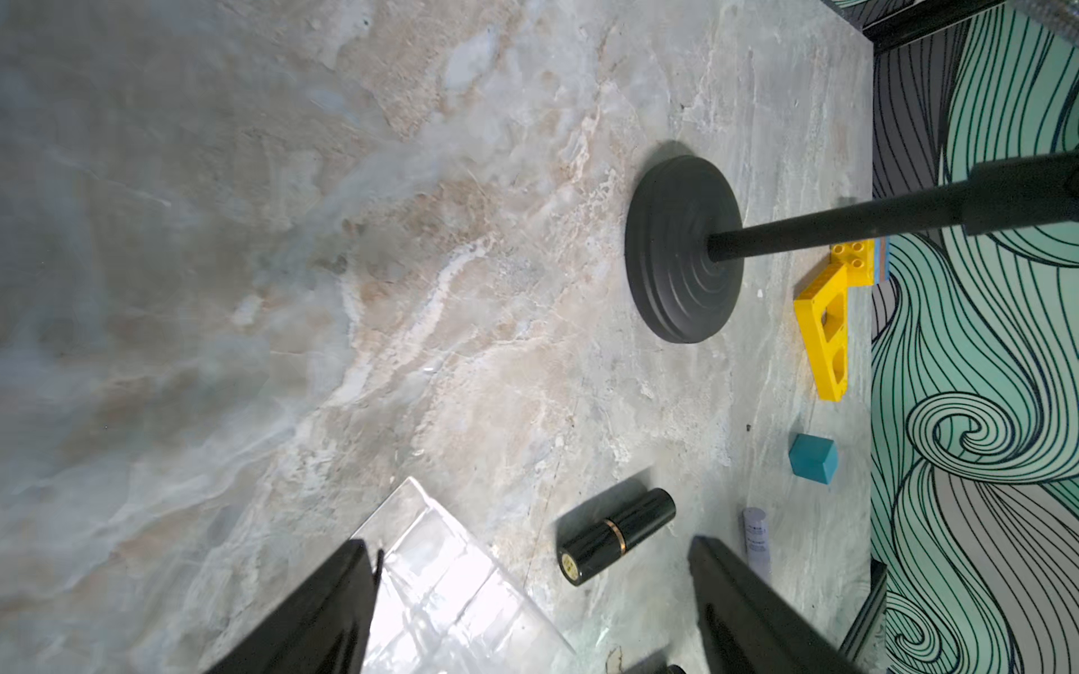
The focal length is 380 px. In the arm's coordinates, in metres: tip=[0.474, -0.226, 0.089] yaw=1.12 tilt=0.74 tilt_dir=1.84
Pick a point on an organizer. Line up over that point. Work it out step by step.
Organizer: pixel (444, 583)
Where the gripper would land: (428, 472)
Offset right in the image ~ 0.007 m
Offset up in the image ~ -0.048 m
Image right, in the arm's axes = (cos(yaw), sin(yaw)) = (cos(1.12), sin(1.12)) = (0.436, 0.900)
Image up, in the arm's axes = (-sin(yaw), cos(yaw)) = (-0.900, 0.436)
Move = offset right * image right + offset up * image up = 0.007 * (0.436, 0.900) + (-0.048) * (-0.900, 0.436) = (0.046, -0.015) m
Goal = tip + move = (0.474, -0.226) + (0.046, -0.015) = (0.520, -0.241) m
Length of the move = sqrt(0.046**2 + (-0.015)**2) = 0.048 m
Lined up already (within 0.02 m)? 0.048 >= 0.02, so no
